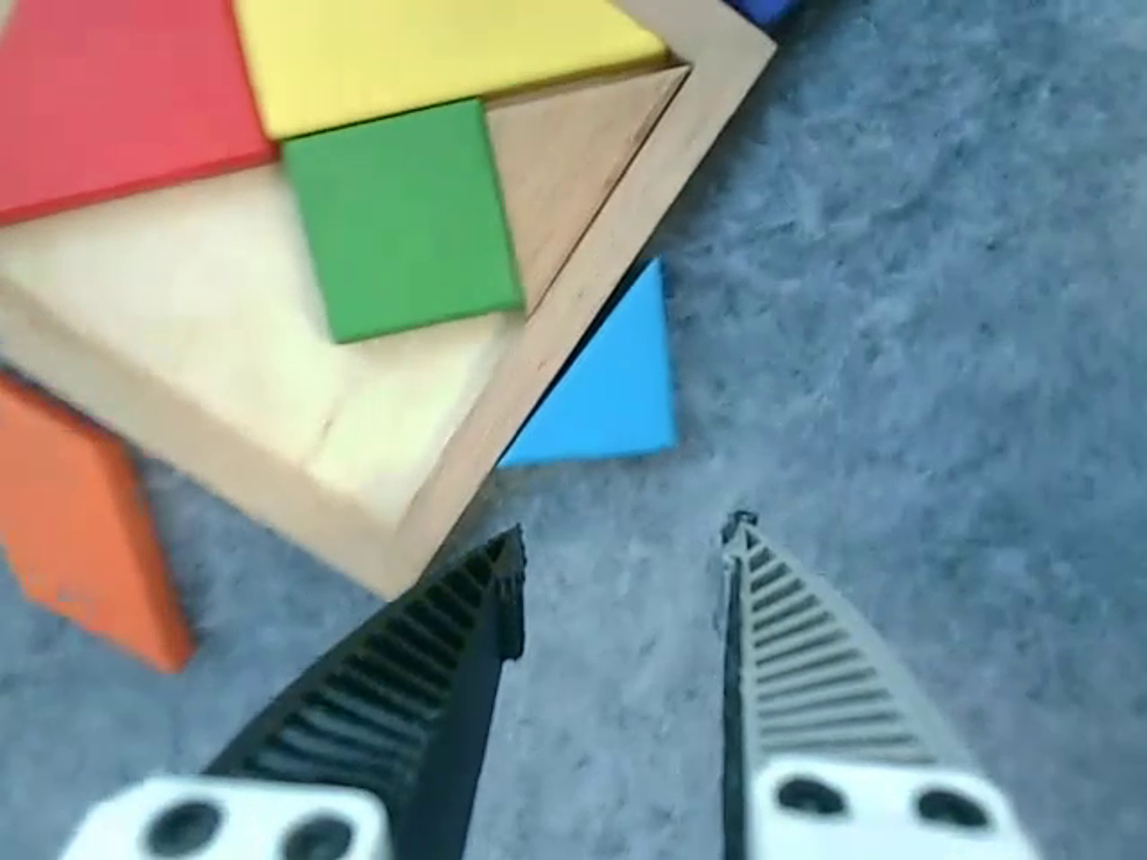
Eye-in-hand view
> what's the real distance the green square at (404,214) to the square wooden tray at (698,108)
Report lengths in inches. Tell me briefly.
roughly 2.1in
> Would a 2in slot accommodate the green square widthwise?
yes
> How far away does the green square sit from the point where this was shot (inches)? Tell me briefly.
Somewhere near 5.7in.
